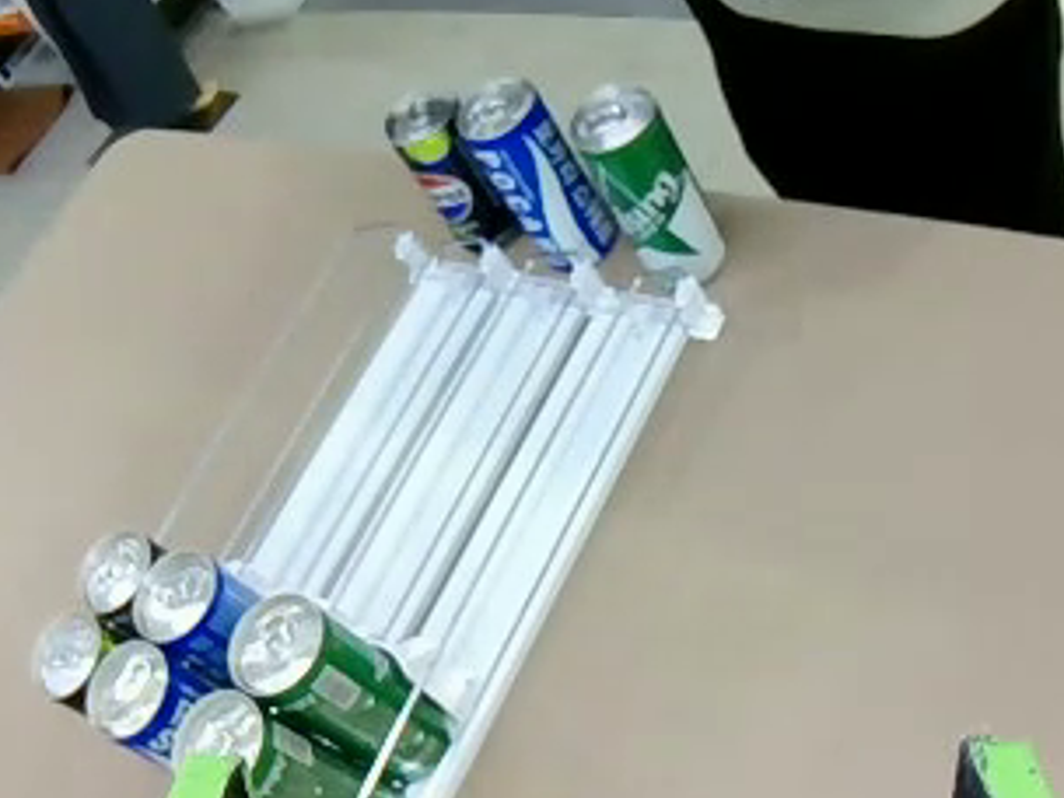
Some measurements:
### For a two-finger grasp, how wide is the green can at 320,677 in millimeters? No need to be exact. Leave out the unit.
50

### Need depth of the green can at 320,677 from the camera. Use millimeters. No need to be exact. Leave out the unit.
553

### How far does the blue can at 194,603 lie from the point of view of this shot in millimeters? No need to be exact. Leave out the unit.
591

